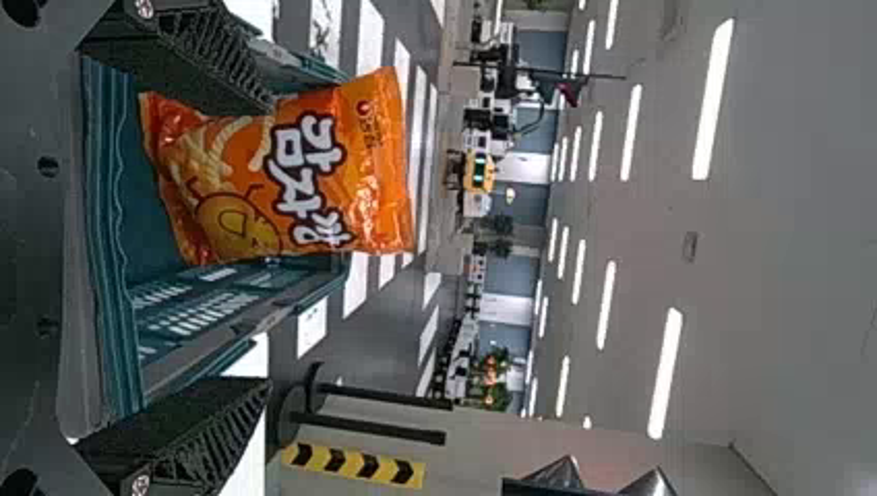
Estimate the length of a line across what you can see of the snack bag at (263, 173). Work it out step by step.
Real size ≈ 21.6 cm
Opposite edges: (160, 184), (403, 159)
Size in the image = √((403 − 160)² + (184 − 159)²) = 244 px
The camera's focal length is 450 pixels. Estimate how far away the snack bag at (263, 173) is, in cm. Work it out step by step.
Depth = focal length × real size / size in the image = 450 × 21.6 / 244 = 39.8 cm
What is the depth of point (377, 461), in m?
2.40
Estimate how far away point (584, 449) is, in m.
2.73
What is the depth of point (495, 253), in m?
12.95
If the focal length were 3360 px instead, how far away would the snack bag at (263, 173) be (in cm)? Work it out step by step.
Depth = focal length × real size / size in the image = 3360 × 21.6 / 244 = 297.4 cm
